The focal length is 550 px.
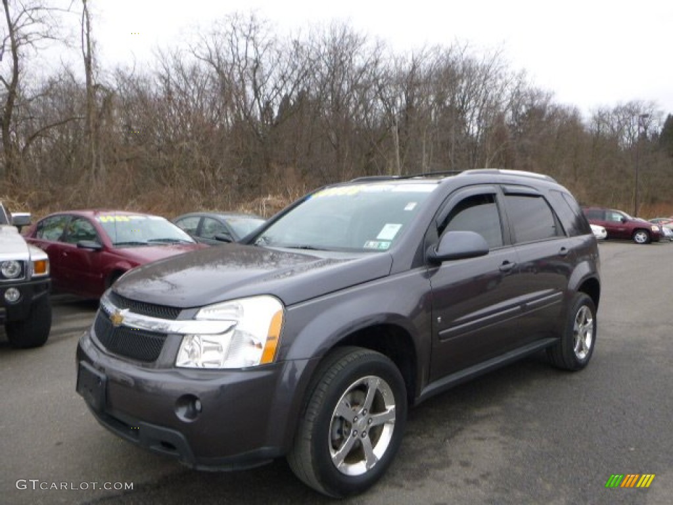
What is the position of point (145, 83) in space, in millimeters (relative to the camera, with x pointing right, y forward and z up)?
(-9370, 26781, 8273)

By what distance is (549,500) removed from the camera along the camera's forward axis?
279 centimetres

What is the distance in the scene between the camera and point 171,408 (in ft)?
7.92

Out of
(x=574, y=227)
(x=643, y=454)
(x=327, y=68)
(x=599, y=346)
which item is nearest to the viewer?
(x=643, y=454)

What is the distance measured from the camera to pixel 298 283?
2.70 metres

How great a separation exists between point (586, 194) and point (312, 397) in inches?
2284

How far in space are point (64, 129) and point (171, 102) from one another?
18.8ft

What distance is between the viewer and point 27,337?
545 centimetres

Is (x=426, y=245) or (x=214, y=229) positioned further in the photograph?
(x=214, y=229)

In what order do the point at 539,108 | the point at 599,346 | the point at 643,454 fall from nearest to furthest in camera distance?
the point at 643,454 < the point at 599,346 < the point at 539,108

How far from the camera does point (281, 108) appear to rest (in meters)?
35.8

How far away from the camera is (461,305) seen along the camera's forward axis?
341 cm

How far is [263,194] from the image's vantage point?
29.0 m

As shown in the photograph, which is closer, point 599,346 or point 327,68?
point 599,346

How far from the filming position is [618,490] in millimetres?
2896

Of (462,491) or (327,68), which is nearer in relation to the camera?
(462,491)

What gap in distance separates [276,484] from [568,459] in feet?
5.63

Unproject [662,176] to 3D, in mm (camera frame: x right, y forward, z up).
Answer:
(35619, 59688, 8303)

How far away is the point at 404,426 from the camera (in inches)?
121

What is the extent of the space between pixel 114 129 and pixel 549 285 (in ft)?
68.3

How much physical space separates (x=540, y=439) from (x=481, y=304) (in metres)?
0.94

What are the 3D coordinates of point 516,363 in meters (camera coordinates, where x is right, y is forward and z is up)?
(1.69, 5.12, -1.04)

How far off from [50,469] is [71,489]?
30 centimetres
